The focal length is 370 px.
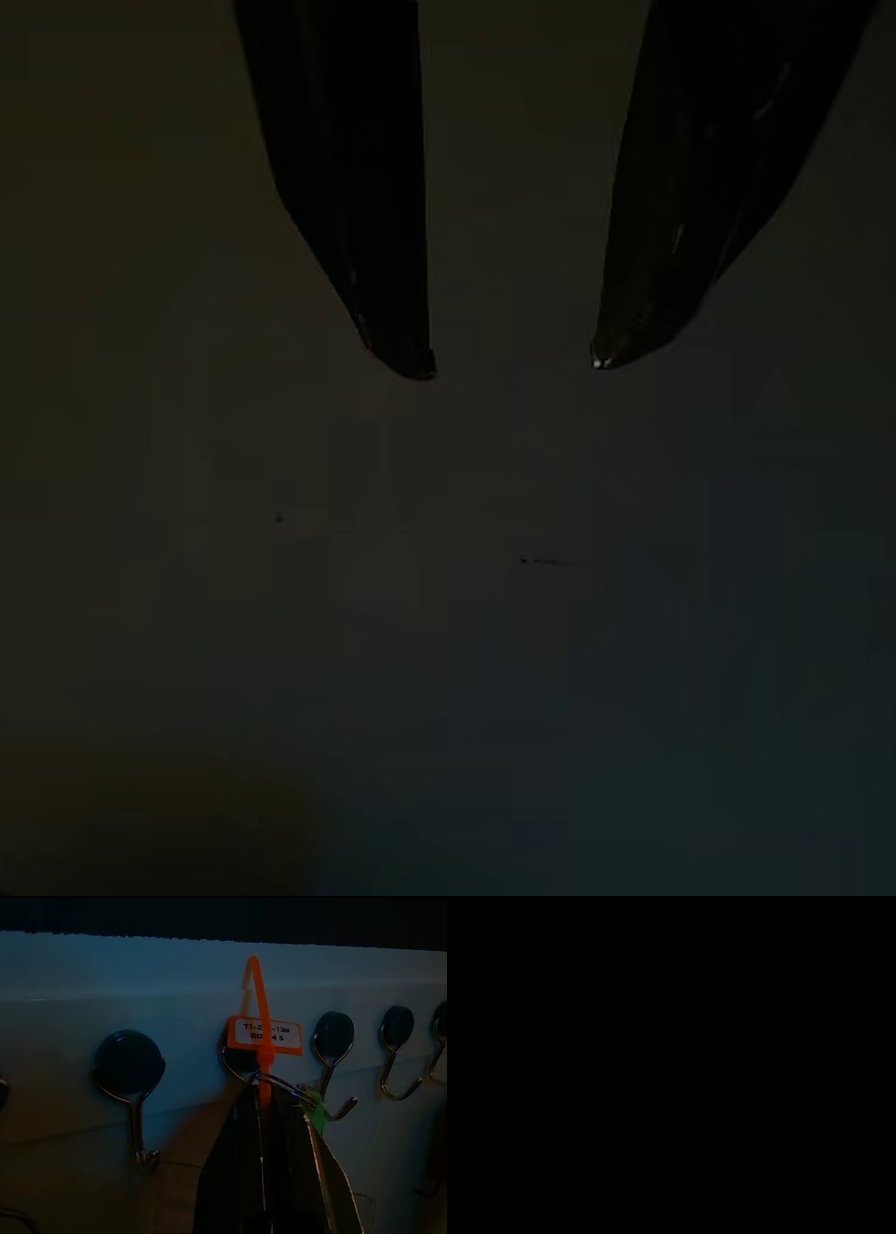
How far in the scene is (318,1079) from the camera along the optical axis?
0.156 meters

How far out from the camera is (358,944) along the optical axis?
15.5 centimetres

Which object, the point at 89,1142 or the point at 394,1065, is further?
the point at 394,1065

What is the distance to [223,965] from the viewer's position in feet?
0.404

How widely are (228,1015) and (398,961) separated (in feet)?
0.317

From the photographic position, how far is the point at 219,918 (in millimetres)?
121

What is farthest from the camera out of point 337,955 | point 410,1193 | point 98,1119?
point 410,1193

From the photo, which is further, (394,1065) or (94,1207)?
(394,1065)

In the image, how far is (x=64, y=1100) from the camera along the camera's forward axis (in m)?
0.105

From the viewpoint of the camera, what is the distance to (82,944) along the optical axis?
10.2 cm

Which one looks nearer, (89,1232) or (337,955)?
(89,1232)

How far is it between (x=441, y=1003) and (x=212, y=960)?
139mm

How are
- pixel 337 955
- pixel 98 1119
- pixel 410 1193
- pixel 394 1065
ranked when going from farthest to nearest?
pixel 410 1193, pixel 394 1065, pixel 337 955, pixel 98 1119

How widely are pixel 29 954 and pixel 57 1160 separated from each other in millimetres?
57

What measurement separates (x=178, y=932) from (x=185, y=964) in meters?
0.010

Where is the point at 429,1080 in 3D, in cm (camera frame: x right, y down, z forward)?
(11.7, 0.9, 20.5)

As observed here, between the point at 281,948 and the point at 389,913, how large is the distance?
2.58 inches

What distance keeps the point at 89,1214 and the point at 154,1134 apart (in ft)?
0.102

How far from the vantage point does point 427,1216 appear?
244 millimetres

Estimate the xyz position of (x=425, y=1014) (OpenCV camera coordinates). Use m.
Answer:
(0.105, -0.027, 0.186)

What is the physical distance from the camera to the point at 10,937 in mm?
94

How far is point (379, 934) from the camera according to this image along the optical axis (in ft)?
0.527

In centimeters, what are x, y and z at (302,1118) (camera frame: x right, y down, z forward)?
(1.9, 1.2, 8.8)
